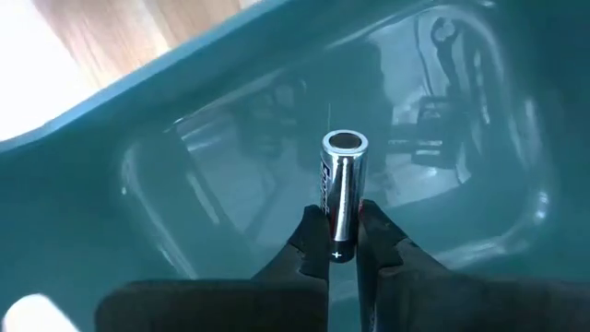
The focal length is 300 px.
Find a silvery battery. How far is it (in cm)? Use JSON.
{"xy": [341, 188], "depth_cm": 8.6}
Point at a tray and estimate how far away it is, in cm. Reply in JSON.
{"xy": [185, 185], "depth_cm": 14.1}
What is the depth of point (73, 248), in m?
0.118
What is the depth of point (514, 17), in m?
0.098
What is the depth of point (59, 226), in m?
0.114
